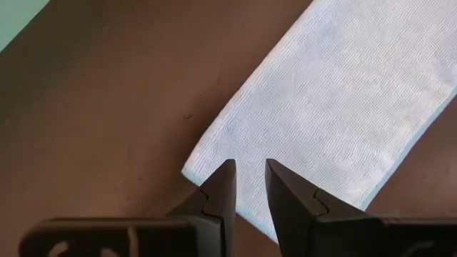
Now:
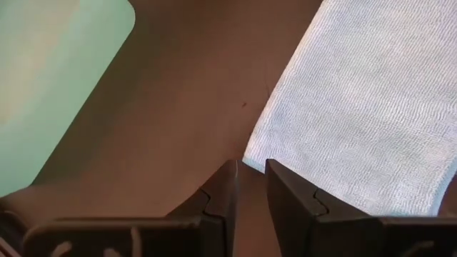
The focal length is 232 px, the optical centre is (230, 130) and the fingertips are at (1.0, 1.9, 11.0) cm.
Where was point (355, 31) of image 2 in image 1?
[317, 62]
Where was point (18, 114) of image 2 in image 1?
out of view
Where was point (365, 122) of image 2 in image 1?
[309, 151]
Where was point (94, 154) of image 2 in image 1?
out of view
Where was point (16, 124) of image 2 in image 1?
out of view
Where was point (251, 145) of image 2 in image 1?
[195, 157]
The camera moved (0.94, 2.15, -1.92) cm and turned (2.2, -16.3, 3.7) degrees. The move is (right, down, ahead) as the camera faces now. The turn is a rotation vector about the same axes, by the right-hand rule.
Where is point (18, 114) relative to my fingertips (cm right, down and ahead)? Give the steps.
In image 1: out of view, so can't triangulate
Estimated depth ~ 19.3 cm
Right of the camera ~ -17.9 cm
Down from the camera ~ -1.3 cm
From the fingertips = (right, down, depth) - fingertips = (-17.9, -1.3, 19.3) - (1.0, 1.9, 11.0) = (-18.9, -3.2, 8.3) cm
Between the fingers? no
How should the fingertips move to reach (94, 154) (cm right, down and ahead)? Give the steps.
In image 1: out of view, so can't triangulate
Estimated depth ~ 24.2 cm
Right of the camera = (x - centre x) * depth / focal length = (94 - 230) * 24.2 / 232 = -14.2 cm
Down from the camera = (y - centre y) * depth / focal length = (154 - 130) * 24.2 / 232 = 2.5 cm
From the fingertips = (right, down, depth) - fingertips = (-14.2, 2.5, 24.2) - (1.0, 1.9, 11.0) = (-15.2, 0.6, 13.2) cm
Between the fingers? no
